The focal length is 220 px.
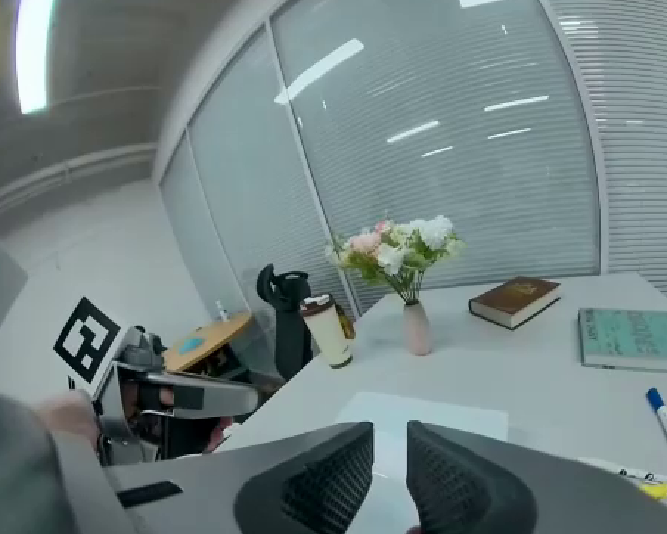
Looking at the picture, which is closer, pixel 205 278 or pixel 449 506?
pixel 449 506

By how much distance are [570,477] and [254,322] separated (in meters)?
2.106

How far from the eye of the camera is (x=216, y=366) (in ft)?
6.373

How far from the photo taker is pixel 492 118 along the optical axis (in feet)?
1.908

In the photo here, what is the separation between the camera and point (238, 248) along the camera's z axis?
170.3 centimetres

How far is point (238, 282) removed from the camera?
1871mm

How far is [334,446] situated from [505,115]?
36.66 inches

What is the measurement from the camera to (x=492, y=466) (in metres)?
0.041

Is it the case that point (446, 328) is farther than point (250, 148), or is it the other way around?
point (250, 148)

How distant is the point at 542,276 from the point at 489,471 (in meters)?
0.890

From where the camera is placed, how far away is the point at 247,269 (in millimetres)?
1718

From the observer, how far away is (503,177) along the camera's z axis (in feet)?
2.005

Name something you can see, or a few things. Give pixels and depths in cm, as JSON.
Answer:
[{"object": "sheet", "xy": [422, 413], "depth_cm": 24.5}]

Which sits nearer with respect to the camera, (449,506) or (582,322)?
(449,506)

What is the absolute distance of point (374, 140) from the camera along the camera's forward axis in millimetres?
869

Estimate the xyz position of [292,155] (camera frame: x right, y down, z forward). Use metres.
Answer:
(-0.217, -0.561, 1.135)

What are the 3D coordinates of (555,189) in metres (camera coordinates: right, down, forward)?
(0.691, -0.299, 0.506)

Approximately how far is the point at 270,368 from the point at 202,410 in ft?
7.148
